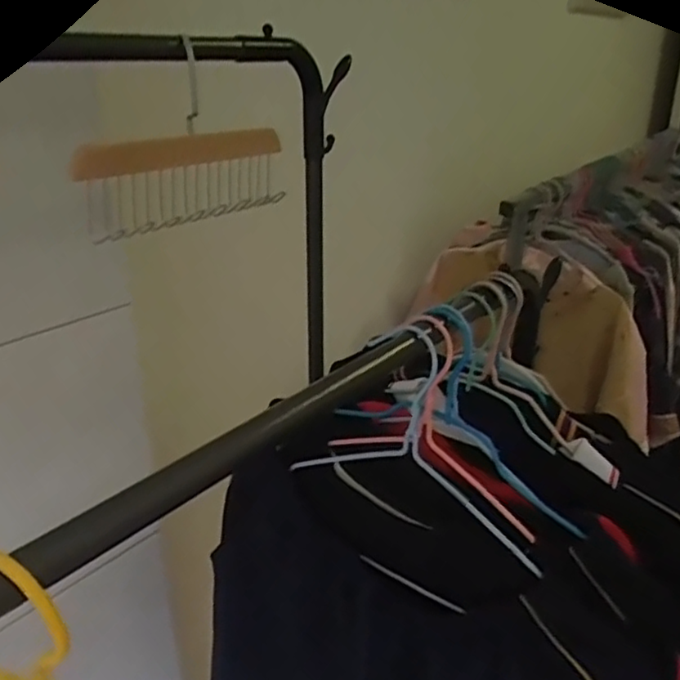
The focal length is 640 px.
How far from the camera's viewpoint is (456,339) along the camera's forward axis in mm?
511

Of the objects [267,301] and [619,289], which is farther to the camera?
[619,289]

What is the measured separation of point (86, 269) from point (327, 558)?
36.4 centimetres

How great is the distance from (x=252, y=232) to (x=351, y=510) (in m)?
0.398

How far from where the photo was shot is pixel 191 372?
847mm

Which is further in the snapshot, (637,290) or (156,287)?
(637,290)

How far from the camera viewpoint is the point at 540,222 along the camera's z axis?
127.4 cm

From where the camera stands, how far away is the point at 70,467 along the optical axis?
2.302 ft

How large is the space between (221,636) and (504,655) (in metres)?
0.338

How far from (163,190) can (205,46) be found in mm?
145

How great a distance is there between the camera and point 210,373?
0.857 meters

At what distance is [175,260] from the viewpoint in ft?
2.701

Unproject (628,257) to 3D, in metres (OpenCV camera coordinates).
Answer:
(0.586, -0.167, 1.293)

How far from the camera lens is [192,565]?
82.0 cm

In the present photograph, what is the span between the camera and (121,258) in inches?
25.82

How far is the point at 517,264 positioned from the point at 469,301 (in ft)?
2.769

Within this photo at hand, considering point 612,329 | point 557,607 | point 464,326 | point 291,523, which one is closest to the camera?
point 557,607

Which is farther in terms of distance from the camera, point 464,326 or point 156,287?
point 156,287

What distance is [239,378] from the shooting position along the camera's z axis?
86.5cm

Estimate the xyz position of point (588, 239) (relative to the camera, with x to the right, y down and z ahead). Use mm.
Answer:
(513, -209, 1316)

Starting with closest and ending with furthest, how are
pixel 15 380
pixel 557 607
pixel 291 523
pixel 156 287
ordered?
1. pixel 557 607
2. pixel 291 523
3. pixel 15 380
4. pixel 156 287

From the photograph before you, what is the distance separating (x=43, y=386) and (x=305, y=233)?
356 millimetres

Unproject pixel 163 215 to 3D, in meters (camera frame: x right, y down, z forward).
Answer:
(-0.174, -0.122, 0.623)
